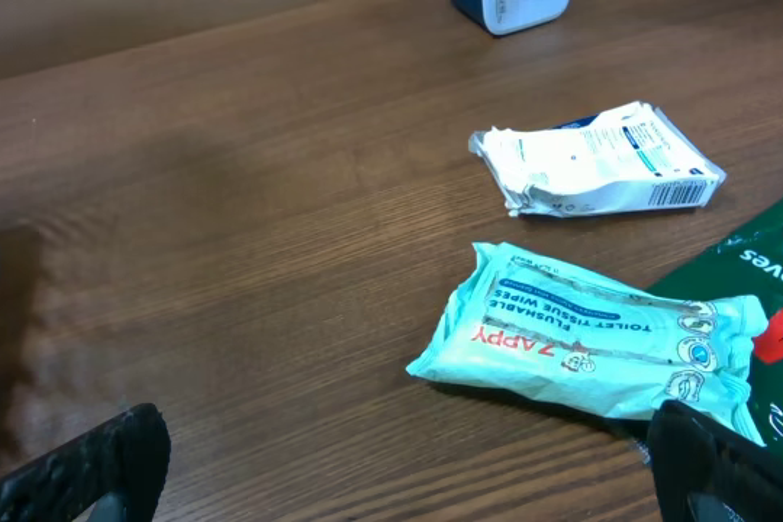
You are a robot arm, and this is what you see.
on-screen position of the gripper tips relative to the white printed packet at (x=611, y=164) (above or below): Below.
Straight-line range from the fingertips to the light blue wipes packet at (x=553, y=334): 104mm.
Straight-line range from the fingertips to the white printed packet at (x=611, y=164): 218mm.
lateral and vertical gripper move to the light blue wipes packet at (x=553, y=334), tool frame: 55mm right; 33mm down.
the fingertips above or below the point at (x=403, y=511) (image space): Above.
